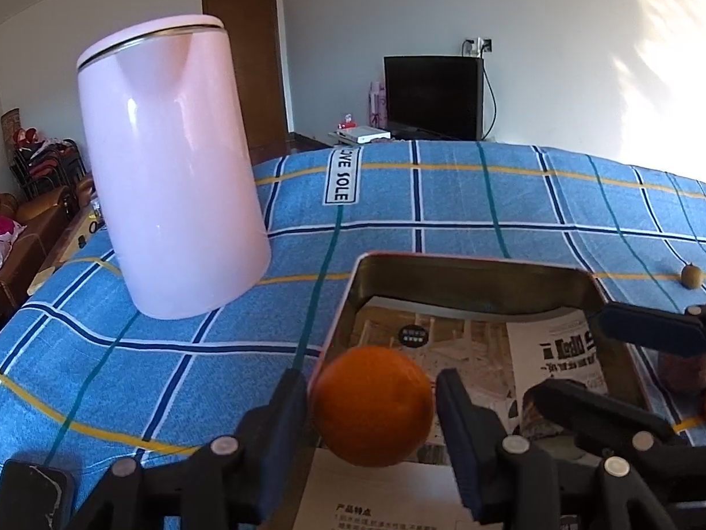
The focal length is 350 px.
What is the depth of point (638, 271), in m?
0.27
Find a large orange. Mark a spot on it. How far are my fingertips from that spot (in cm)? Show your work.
Where the fingertips would meet: at (368, 381), depth: about 13.1 cm
Large orange: at (371, 398), depth: about 10.5 cm
Ahead = object depth - fingertip depth = 10.5 - 13.1 = -2.6 cm
Right of the fingertips: about 0.1 cm
Down from the fingertips: about -0.1 cm
Total distance = sqrt(ahead^2 + right^2 + down^2) = sqrt((-2.6)^2 + 0.1^2 + (-0.1)^2) = 2.6 cm
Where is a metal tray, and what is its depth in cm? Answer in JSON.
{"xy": [486, 286], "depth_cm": 21.6}
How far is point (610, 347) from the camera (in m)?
0.16
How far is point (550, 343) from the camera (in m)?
0.20
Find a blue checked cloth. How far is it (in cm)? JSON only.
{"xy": [176, 385], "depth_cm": 18.8}
